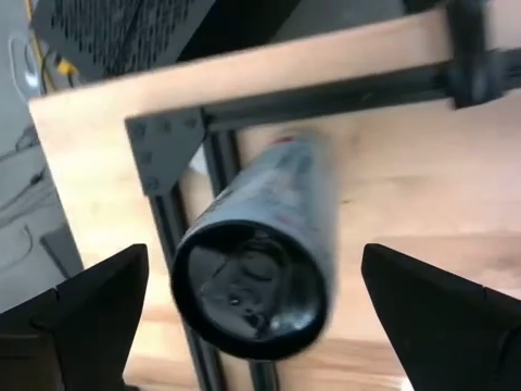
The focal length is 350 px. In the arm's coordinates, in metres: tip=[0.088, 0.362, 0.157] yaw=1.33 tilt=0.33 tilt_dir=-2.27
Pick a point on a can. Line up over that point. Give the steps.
Can: pixel (252, 285)
Going straight down, the gripper lands at: (256, 259)
Error right in the picture: about -0.001 m
Error up in the picture: about -0.009 m
Picture right, in the arm's axes = (cos(yaw), sin(yaw)) = (cos(1.33), sin(1.33)) = (0.238, 0.971)
Picture up, in the arm's axes = (-sin(yaw), cos(yaw)) = (-0.971, 0.238)
Move = error right * picture right + error up * picture up = -0.001 * (0.238, 0.971) + (-0.009) * (-0.971, 0.238) = (0.009, -0.003) m
Target = tip + move = (0.088, 0.362) + (0.009, -0.003) = (0.097, 0.359) m
Length of the move = sqrt(0.009^2 + (-0.003)^2) = 0.009 m
Already lined up (within 0.02 m)? 0.009 < 0.02, so yes
